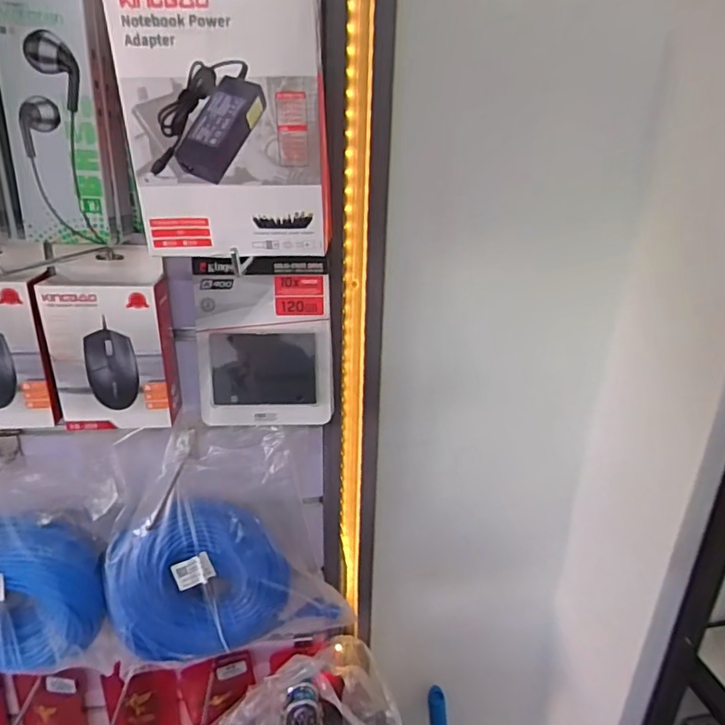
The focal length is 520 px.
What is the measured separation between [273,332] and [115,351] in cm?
14.0

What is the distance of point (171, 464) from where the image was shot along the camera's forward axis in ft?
1.789

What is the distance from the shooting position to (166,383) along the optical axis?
0.488 meters

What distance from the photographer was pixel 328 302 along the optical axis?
1.657 ft

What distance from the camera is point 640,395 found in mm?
558

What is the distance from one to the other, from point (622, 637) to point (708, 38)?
24.01 inches

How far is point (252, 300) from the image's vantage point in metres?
0.498

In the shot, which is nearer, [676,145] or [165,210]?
[165,210]

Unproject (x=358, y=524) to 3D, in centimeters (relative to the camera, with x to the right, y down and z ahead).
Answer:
(-0.5, 19.7, 63.4)

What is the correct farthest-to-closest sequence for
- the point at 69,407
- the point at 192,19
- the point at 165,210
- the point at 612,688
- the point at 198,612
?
the point at 612,688 > the point at 198,612 > the point at 69,407 > the point at 165,210 > the point at 192,19

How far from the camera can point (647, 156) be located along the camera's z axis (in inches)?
19.21

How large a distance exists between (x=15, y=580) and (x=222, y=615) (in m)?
0.204

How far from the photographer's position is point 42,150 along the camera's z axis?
1.237ft

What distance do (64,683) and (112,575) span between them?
8.37 inches

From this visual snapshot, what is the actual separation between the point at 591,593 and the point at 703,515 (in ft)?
0.778

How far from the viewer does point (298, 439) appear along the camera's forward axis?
55.7 cm

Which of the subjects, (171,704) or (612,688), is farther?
(171,704)

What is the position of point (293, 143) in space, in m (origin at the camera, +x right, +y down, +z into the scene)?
(-0.049, -0.155, 0.371)

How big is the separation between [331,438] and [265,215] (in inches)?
10.58

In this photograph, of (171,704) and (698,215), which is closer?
(698,215)

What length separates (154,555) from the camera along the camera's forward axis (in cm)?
53.5

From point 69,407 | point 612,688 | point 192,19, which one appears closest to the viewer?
point 192,19

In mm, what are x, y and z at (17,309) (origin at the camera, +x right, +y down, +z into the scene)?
(-291, -45, 443)
